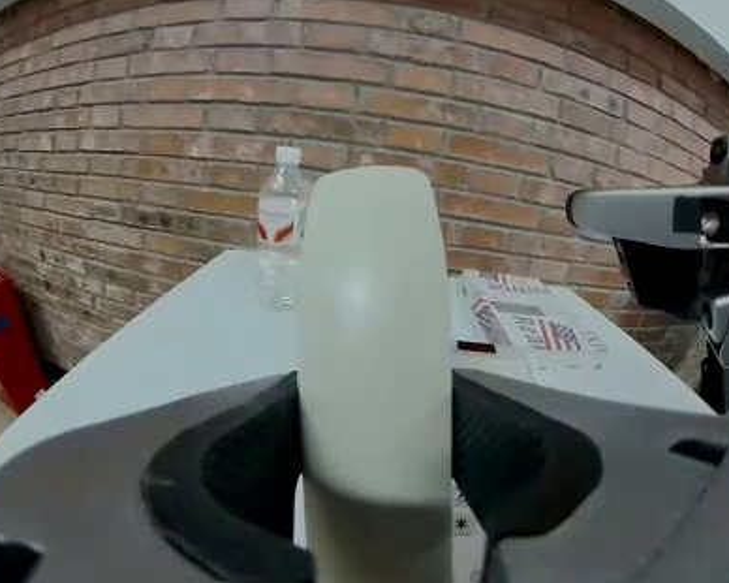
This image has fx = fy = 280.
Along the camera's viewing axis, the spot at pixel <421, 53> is 0.410 m out.
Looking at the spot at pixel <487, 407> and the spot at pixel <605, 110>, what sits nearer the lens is the spot at pixel <487, 407>.
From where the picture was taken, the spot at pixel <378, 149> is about 0.496 m away.
